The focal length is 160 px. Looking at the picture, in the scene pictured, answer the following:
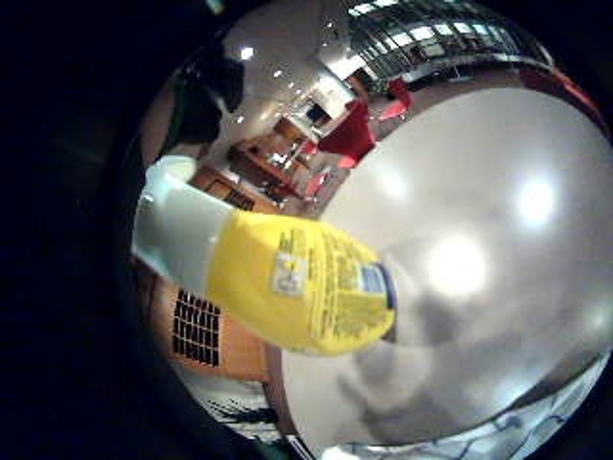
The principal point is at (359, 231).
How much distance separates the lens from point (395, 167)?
298 millimetres

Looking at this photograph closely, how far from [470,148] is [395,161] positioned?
158 mm

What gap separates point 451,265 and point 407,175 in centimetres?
17.9

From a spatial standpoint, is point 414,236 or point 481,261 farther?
point 414,236

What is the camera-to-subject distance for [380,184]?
0.309 metres

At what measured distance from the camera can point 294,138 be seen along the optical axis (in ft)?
10.116

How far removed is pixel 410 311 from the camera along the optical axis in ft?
0.517

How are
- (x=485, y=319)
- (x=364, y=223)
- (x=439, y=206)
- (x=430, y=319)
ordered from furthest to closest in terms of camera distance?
(x=364, y=223) → (x=439, y=206) → (x=430, y=319) → (x=485, y=319)

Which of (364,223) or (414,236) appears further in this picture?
(364,223)

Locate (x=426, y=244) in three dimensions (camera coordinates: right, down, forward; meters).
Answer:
(0.082, 0.015, 0.183)

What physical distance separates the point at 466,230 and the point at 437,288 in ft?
0.237

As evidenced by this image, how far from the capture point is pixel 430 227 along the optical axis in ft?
0.619

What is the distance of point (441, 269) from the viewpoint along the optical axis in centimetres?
15.6

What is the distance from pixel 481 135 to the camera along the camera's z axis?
0.568 feet

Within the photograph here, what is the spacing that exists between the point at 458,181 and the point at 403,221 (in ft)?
0.332

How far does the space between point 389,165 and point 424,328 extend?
30.4 cm

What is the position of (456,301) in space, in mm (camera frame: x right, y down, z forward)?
(98, 70, 128)

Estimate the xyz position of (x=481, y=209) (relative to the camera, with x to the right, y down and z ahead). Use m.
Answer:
(0.142, -0.026, 0.145)

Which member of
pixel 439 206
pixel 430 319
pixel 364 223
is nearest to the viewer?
pixel 430 319

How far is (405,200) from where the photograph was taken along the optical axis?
0.241m

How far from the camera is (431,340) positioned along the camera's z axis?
0.407 ft

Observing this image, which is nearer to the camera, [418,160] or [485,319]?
[485,319]

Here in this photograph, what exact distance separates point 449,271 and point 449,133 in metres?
0.254
